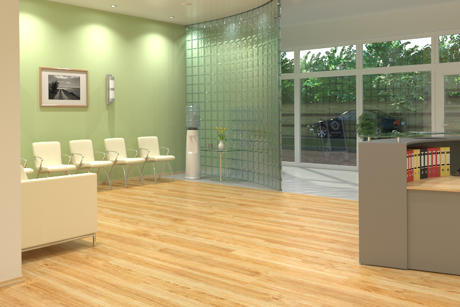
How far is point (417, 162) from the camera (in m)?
4.776
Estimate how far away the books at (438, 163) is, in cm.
499.1
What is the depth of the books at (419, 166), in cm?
486.8
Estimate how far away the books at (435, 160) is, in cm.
497.6
